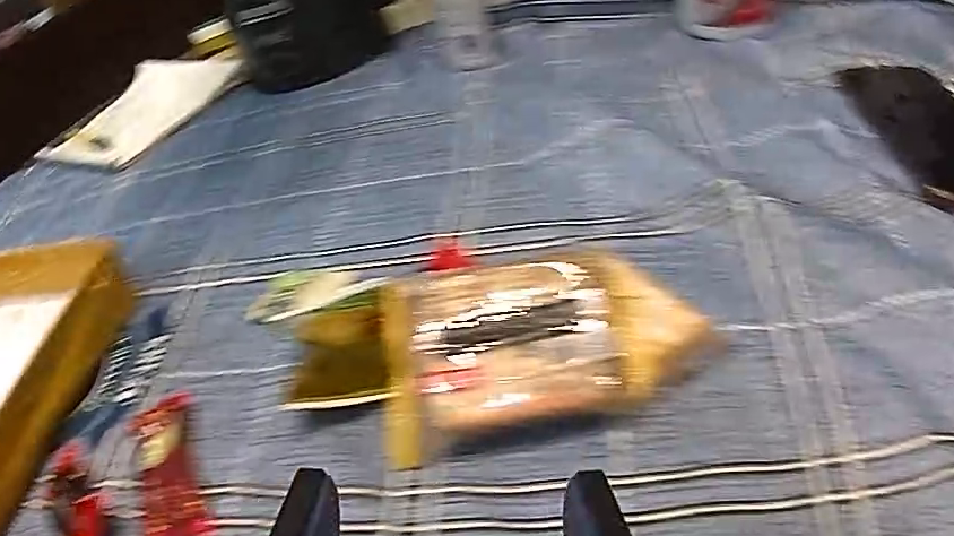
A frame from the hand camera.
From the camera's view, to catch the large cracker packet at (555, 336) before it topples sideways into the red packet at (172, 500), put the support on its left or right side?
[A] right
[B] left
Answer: [B]
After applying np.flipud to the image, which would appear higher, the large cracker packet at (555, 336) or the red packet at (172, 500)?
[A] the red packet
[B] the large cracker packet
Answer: [A]
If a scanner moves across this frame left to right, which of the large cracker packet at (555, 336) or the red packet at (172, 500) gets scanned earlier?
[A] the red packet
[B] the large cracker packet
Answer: [A]
